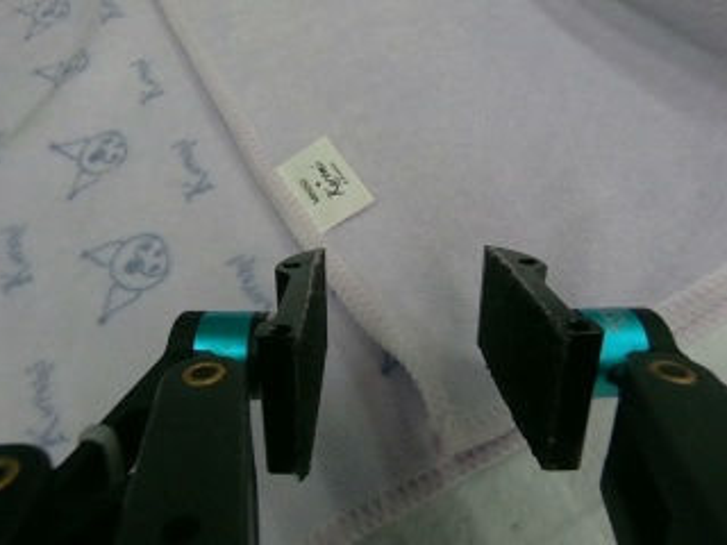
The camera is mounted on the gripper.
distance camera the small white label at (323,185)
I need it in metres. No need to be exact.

It's roughly 0.17 metres from the lens.

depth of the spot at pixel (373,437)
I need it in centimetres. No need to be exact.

The depth is 13 centimetres.

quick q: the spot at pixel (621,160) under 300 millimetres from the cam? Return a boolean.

true

